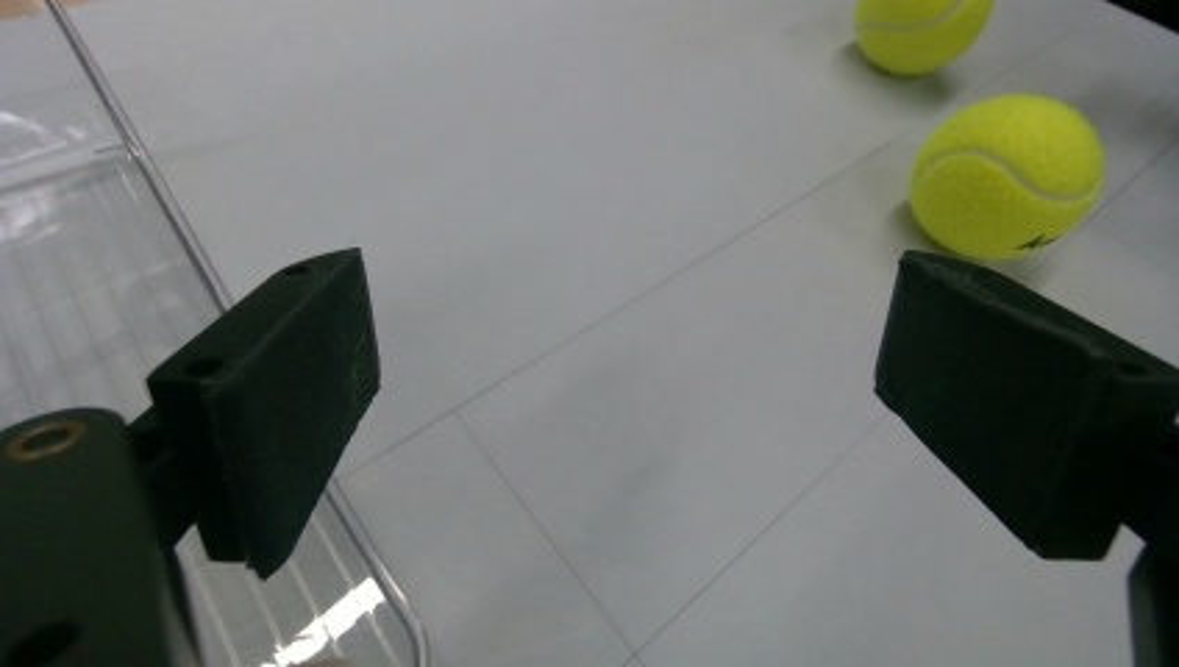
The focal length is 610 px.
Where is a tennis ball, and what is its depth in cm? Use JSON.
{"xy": [1007, 168], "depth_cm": 22.4}
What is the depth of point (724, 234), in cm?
25.9
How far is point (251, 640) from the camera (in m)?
0.157
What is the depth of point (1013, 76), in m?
0.369
